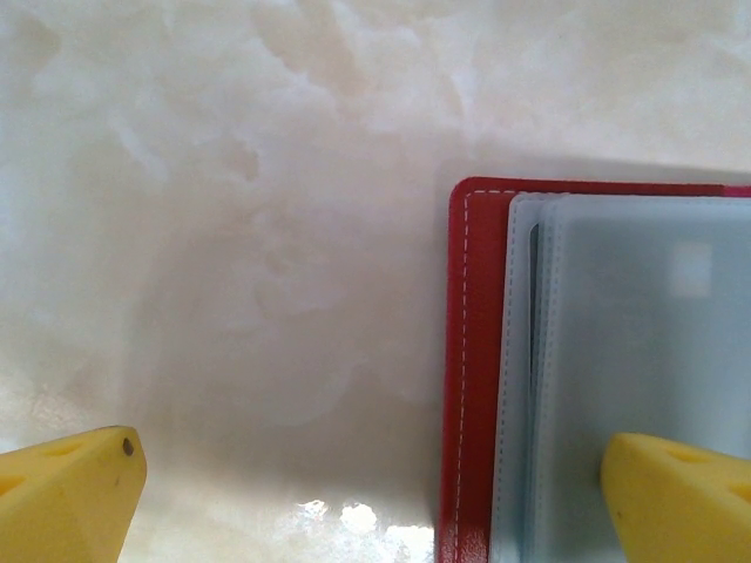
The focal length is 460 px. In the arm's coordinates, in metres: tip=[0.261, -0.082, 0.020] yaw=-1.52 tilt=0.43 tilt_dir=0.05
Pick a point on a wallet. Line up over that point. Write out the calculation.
Wallet: pixel (599, 310)
Where the gripper would land: (371, 434)
Gap right in the image ≈ 0.044 m
Gap up in the image ≈ 0.030 m
Image right, in the arm's axes = (cos(yaw), sin(yaw)) = (cos(-1.52), sin(-1.52)) = (0.051, -0.999)
Image up, in the arm's axes = (-sin(yaw), cos(yaw)) = (0.999, 0.051)
Move = gap right * image right + gap up * image up = 0.044 * (0.051, -0.999) + 0.030 * (0.999, 0.051) = (0.032, -0.042) m
Goal = tip + move = (0.261, -0.082) + (0.032, -0.042) = (0.293, -0.124) m
Distance to move = sqrt(0.032^2 + (-0.042)^2) = 0.053 m
Already lined up (within 0.02 m)? 0.053 >= 0.02, so no
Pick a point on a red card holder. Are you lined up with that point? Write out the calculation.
Red card holder: pixel (481, 199)
Where the gripper would land: (371, 434)
Gap right in the image ≈ 0.023 m
Gap up in the image ≈ 0.052 m
Image right, in the arm's axes = (cos(yaw), sin(yaw)) = (cos(-1.52), sin(-1.52)) = (0.051, -0.999)
Image up, in the arm's axes = (-sin(yaw), cos(yaw)) = (0.999, 0.051)
Move = gap right * image right + gap up * image up = 0.023 * (0.051, -0.999) + 0.052 * (0.999, 0.051) = (0.053, -0.020) m
Goal = tip + move = (0.261, -0.082) + (0.053, -0.020) = (0.314, -0.102) m
Distance to move = sqrt(0.053^2 + (-0.020)^2) = 0.057 m
Lined up (within 0.02 m)? 0.057 >= 0.02, so no
